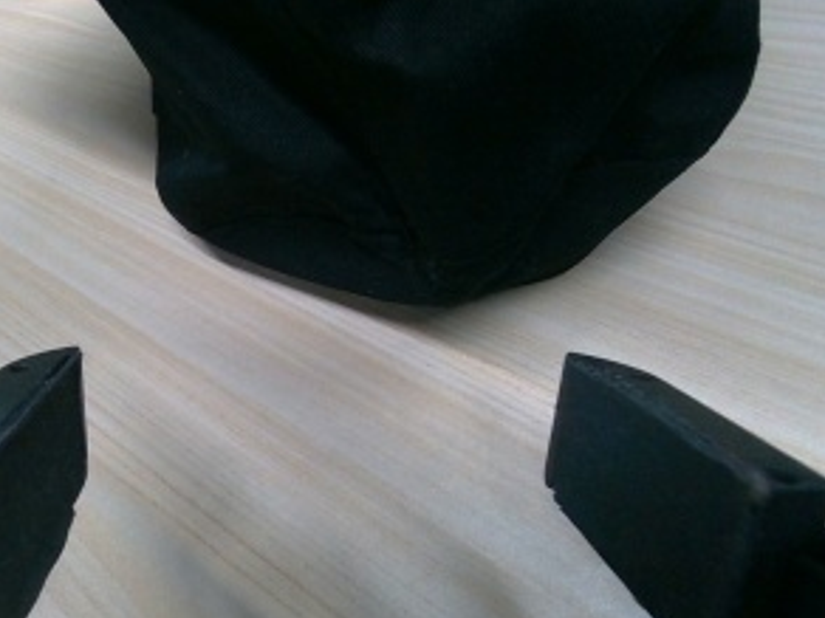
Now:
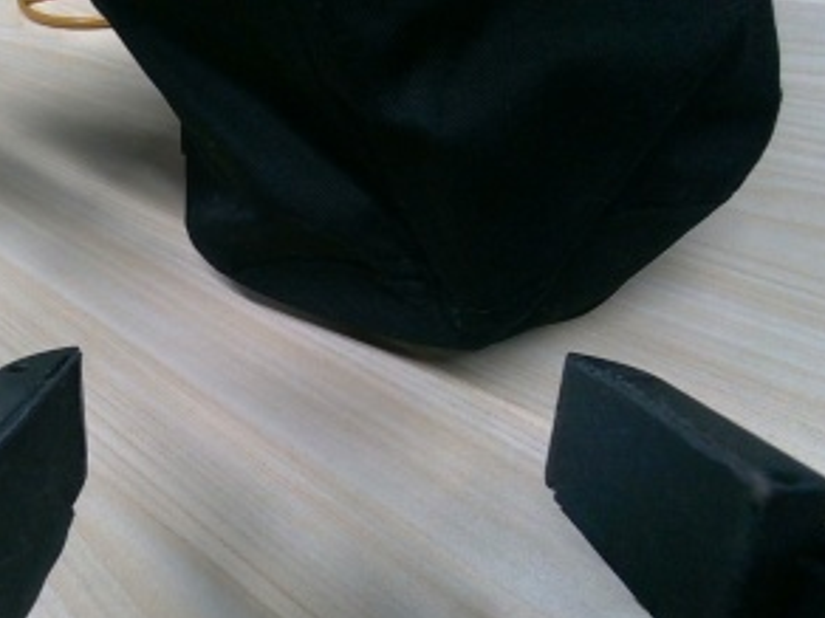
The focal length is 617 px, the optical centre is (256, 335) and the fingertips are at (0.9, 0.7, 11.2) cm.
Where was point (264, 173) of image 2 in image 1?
[235, 124]
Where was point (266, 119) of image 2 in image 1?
[237, 67]
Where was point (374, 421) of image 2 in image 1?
[348, 382]
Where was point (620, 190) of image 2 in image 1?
[596, 142]
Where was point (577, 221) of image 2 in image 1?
[554, 173]
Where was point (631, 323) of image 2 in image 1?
[606, 282]
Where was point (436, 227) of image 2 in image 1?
[411, 178]
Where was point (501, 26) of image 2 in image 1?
out of view
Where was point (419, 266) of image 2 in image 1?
[394, 219]
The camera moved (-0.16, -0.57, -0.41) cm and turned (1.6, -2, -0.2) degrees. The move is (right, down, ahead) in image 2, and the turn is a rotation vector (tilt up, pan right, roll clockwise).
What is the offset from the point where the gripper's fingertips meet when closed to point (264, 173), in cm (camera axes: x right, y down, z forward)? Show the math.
In image 1: (235, 124)
Lens distortion: small
Without the rotation = (235, 124) rotated by (-1.6, 2, 0.2) degrees = (257, 143)
Disparity in y = 143 - 173 = -30 px
Pixels from centre = 143 - 335 = -192 px
Depth = (focal length * move down - pixels from centre * move ahead) / disparity = (617 * (-0.57) - (-192) * (-0.41)) / (-30) = (-351.69 - 78.72) / (-30) = -430.41 / (-30) = 14.3 cm
Right of the camera = (x - centre x) * depth / focal length = (264 - 256) * 14.3 / 617 = 0.2 cm
Down from the camera = (y - centre y) * depth / focal length = (173 - 335) * 14.3 / 617 = -3.8 cm
From the fingertips = (right, down, depth) - fingertips = (0.2, -3.8, 14.3) - (0.9, 0.7, 11.2) = (-0.7, -4.5, 3.1) cm
Is that point where the fingertips would close? no
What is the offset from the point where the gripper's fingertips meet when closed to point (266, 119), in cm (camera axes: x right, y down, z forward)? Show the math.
In image 1: (237, 67)
Lens distortion: small
Without the rotation = (237, 67) rotated by (-1.6, 2, 0.2) degrees = (260, 87)
Disparity in y = 87 - 119 = -32 px
Pixels from centre = 87 - 335 = -248 px
Depth = (focal length * move down - pixels from centre * move ahead) / disparity = (617 * (-0.57) - (-248) * (-0.41)) / (-32) = (-351.69 - 101.68) / (-32) = -453.37 / (-32) = 14.2 cm
Right of the camera = (x - centre x) * depth / focal length = (266 - 256) * 14.2 / 617 = 0.2 cm
Down from the camera = (y - centre y) * depth / focal length = (119 - 335) * 14.2 / 617 = -5.0 cm
From the fingertips = (right, down, depth) - fingertips = (0.2, -5.0, 14.2) - (0.9, 0.7, 11.2) = (-0.7, -5.7, 3.0) cm
Is that point where the fingertips would close? no
